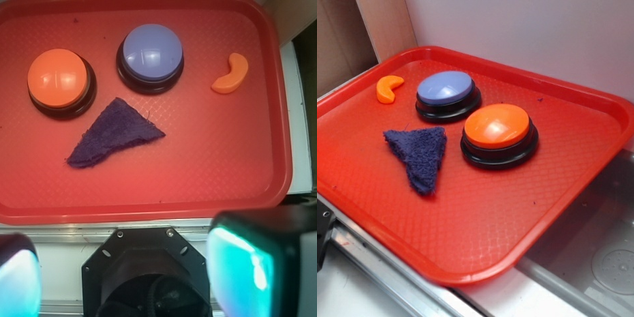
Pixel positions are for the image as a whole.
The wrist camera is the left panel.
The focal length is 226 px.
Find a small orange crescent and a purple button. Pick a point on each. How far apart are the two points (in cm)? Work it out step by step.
Small orange crescent: at (231, 74), depth ≈ 28.5 cm
Purple button: at (150, 54), depth ≈ 26.0 cm
Difference across the image ≈ 10.8 cm
Depth difference = 28.5 − 26.0 = 2.5 cm
Straight-line distance = √(difference across the image² + depth difference²) = √(10.8² + 2.5²) = 11.1 cm
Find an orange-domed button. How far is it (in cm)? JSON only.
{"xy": [59, 80], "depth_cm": 25.2}
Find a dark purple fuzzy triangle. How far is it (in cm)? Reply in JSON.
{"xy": [112, 133], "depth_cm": 26.7}
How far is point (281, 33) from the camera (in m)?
0.289
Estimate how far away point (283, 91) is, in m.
0.288
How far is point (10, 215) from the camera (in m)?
0.268
